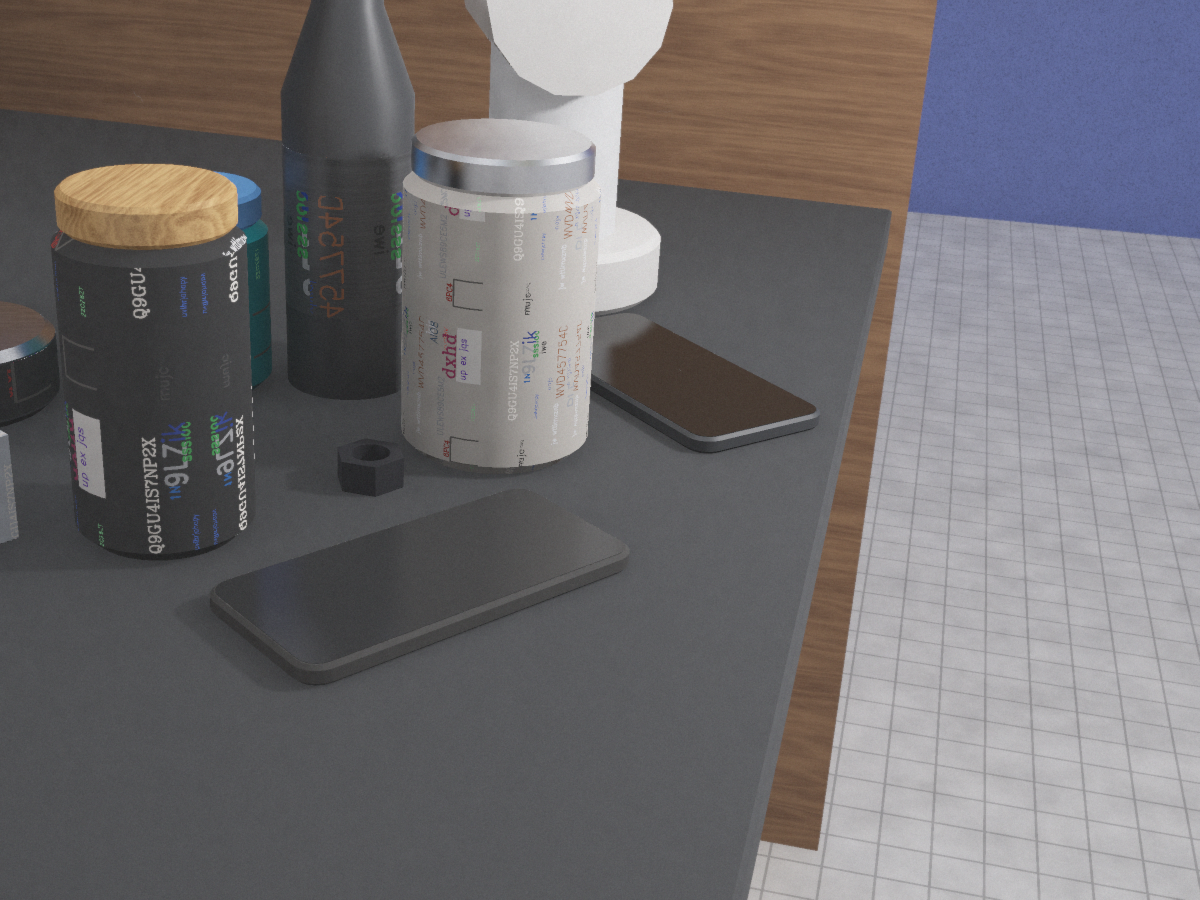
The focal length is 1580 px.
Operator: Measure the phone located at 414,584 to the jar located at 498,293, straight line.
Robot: 13.4 cm
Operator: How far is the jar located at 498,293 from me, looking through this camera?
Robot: 64.0 cm
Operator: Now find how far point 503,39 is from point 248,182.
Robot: 16.1 cm
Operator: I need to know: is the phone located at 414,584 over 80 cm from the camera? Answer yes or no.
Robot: no
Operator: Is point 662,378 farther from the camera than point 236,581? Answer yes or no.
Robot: yes
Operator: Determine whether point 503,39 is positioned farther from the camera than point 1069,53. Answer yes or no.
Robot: no
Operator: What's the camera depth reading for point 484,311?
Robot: 64.3 cm
